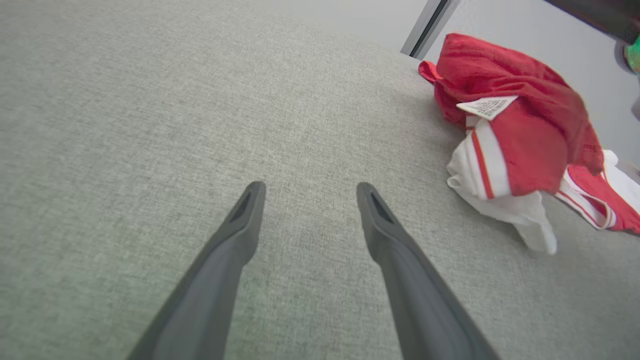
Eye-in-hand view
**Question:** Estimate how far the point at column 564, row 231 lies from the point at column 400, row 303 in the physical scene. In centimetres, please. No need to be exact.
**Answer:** 21 cm

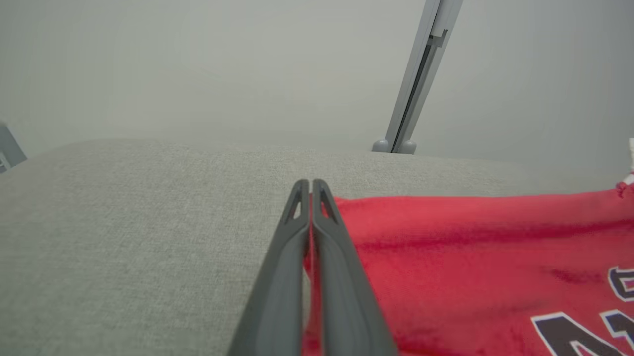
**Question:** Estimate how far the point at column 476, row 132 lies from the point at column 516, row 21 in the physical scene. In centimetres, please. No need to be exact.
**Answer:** 25 cm

